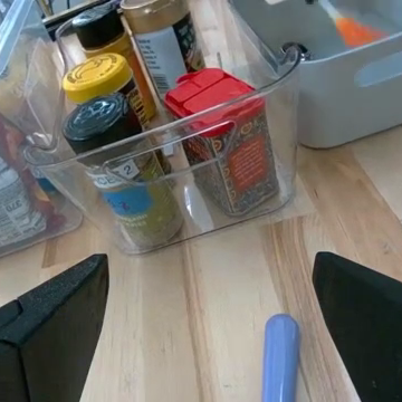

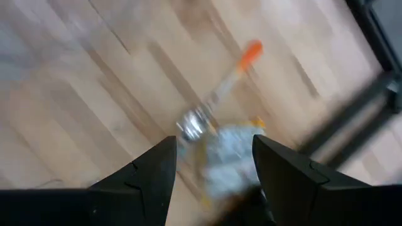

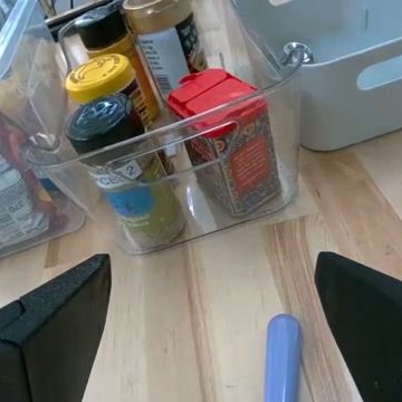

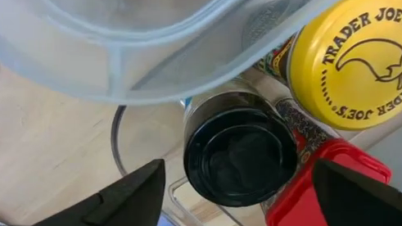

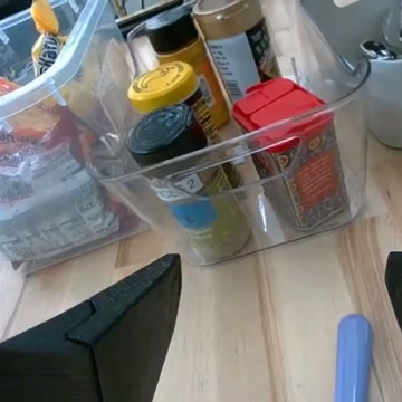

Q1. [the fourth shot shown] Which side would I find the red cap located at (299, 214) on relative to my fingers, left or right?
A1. Right

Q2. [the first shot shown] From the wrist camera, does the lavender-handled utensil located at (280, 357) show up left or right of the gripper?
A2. Right

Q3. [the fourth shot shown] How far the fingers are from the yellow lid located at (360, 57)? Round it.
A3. About 0.06 m

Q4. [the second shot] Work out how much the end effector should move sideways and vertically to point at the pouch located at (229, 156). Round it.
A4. Right 0.04 m, then down 0.13 m

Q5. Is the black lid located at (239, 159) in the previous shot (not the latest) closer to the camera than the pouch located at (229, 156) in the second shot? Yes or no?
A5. Yes

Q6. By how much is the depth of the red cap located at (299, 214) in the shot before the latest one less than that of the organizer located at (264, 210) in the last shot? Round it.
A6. 0.08 m

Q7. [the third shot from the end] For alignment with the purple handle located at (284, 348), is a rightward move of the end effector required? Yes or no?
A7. Yes

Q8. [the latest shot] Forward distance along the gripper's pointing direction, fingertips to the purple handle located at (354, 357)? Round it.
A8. About 0.05 m

